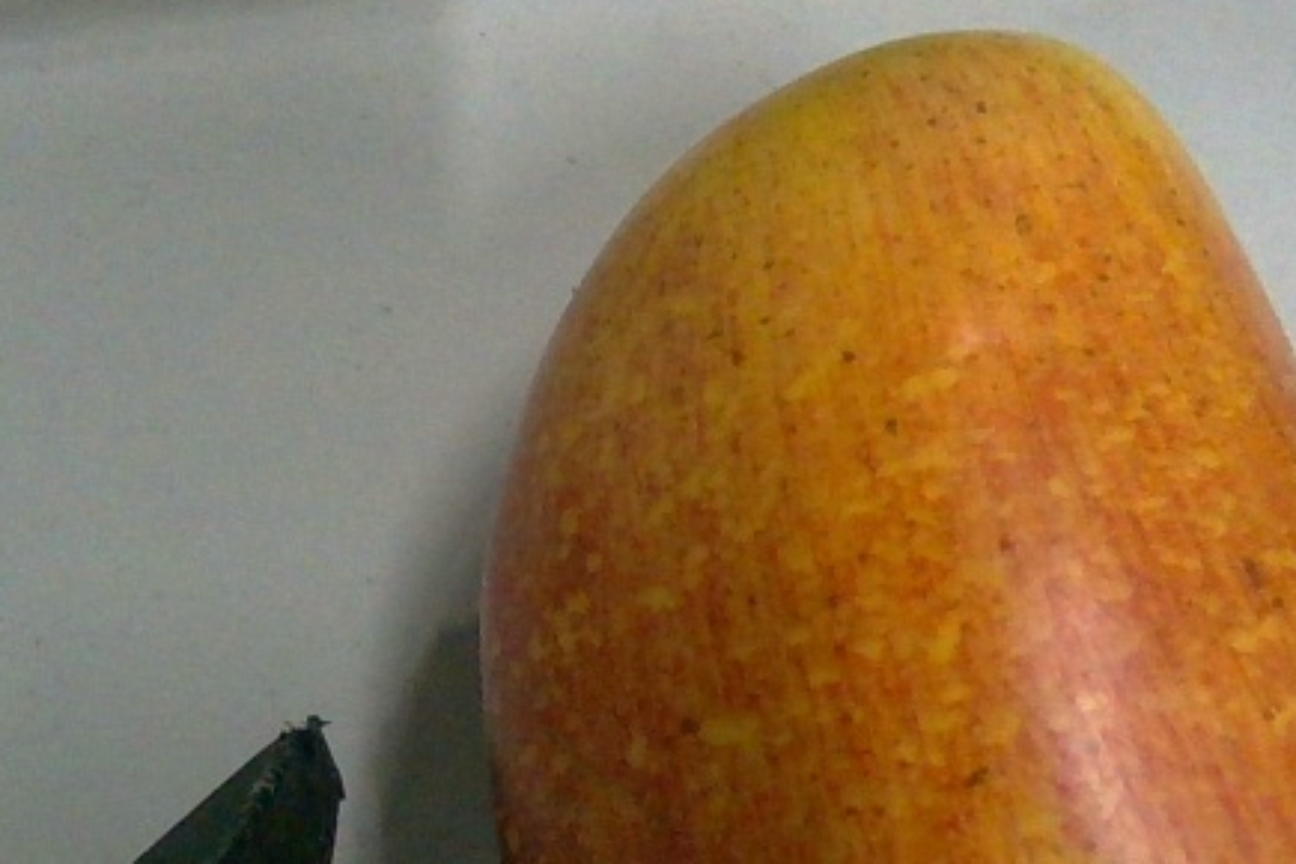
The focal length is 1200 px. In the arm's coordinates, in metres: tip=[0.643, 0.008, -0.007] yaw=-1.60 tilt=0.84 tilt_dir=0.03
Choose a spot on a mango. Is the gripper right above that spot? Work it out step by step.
Mango: pixel (984, 665)
Spot straight below the gripper: (819, 777)
Gap right in the image ≈ 0.008 m
Gap up in the image ≈ 0.001 m
Image right, in the arm's axes = (cos(yaw), sin(yaw)) = (cos(-1.60), sin(-1.60)) = (-0.029, -1.000)
Image up, in the arm's axes = (-sin(yaw), cos(yaw)) = (1.000, -0.029)
Move = gap right × image right + gap up × image up = 0.008 × (-0.029, -1.000) + 0.001 × (1.000, -0.029) = (0.001, -0.008) m
Target = tip + move = (0.643, 0.008) + (0.001, -0.008) = (0.644, 0.000) m
Length of the move = √(0.001² + (-0.008)²) = 0.008 m
Lined up (within 0.02 m)? 0.008 < 0.02, so yes
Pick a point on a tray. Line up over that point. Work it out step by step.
Tray: pixel (93, 364)
Spot straight below the gripper: (819, 777)
Gap right in the image ≈ -0.071 m
Gap up in the image ≈ 0.044 m
Image right, in the arm's axes = (cos(yaw), sin(yaw)) = (cos(-1.60), sin(-1.60)) = (-0.029, -1.000)
Image up, in the arm's axes = (-sin(yaw), cos(yaw)) = (1.000, -0.029)
Move = gap right × image right + gap up × image up = -0.071 × (-0.029, -1.000) + 0.044 × (1.000, -0.029) = (0.046, 0.070) m
Target = tip + move = (0.643, 0.008) + (0.046, 0.070) = (0.689, 0.078) m
Length of the move = √(0.046² + 0.070²) = 0.084 m
Lined up to begin with (within 0.02 m)? 0.084 ≥ 0.02, so no
